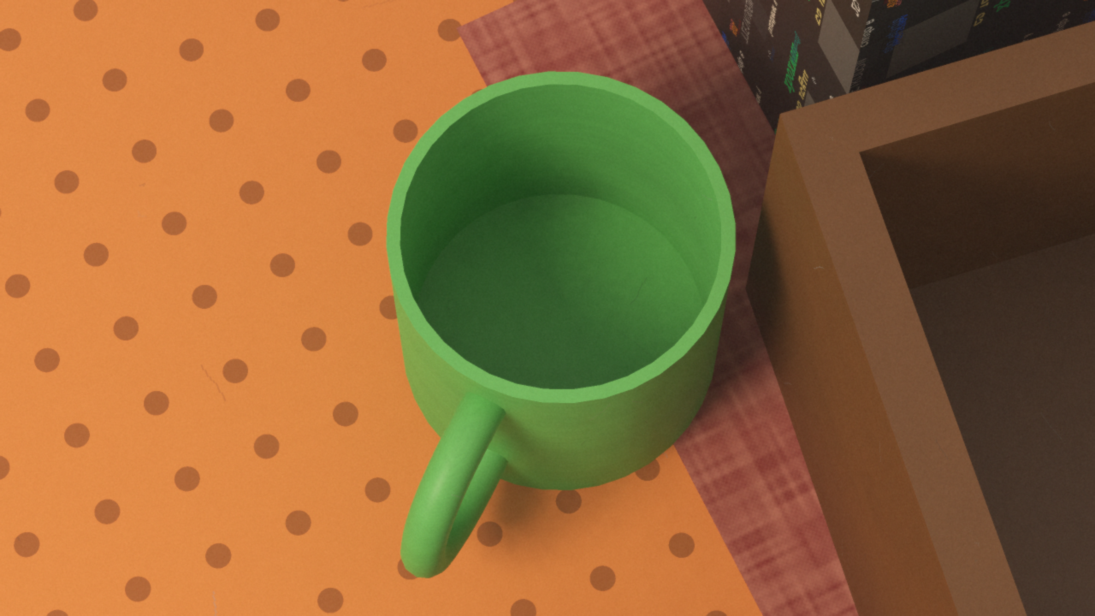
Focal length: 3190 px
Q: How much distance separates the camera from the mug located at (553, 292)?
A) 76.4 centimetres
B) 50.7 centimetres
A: A
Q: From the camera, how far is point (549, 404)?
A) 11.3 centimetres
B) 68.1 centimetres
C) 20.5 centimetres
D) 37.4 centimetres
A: B
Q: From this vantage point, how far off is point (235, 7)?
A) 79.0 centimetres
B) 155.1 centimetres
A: A
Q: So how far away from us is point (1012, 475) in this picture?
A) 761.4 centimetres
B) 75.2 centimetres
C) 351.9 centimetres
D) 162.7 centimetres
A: B
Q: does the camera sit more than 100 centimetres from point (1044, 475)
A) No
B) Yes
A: A
